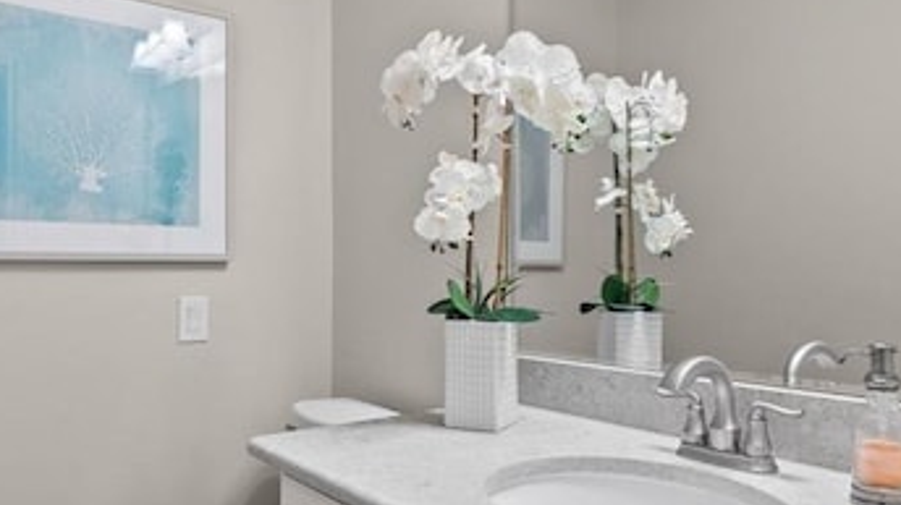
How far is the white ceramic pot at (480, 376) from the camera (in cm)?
139.8
